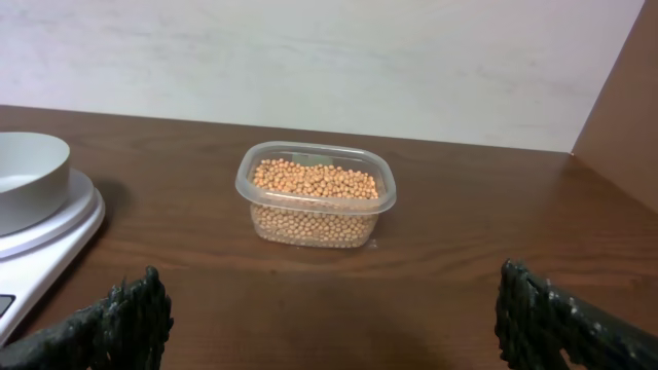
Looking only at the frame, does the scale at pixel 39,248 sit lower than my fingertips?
no
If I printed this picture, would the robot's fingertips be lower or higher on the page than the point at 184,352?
higher
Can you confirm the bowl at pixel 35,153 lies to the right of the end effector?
no
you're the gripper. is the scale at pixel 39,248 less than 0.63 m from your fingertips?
yes
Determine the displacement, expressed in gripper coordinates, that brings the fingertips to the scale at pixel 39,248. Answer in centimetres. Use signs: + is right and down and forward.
-24.4, 9.5, 15.8
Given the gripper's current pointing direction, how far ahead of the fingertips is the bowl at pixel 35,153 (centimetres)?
22.7
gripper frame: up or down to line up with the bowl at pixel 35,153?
down
